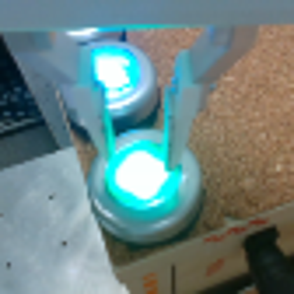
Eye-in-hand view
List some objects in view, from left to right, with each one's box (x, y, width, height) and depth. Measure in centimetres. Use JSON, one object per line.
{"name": "black keyboard", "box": [0, 38, 42, 98], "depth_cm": 189.0}
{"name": "round silver push light", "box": [88, 130, 115, 115], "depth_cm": 20.4}
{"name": "round silver push light", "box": [91, 42, 70, 91], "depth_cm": 24.5}
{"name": "cardboard box", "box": [116, 203, 178, 91], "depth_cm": 30.2}
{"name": "black plastic part", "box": [245, 228, 49, 66], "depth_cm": 27.9}

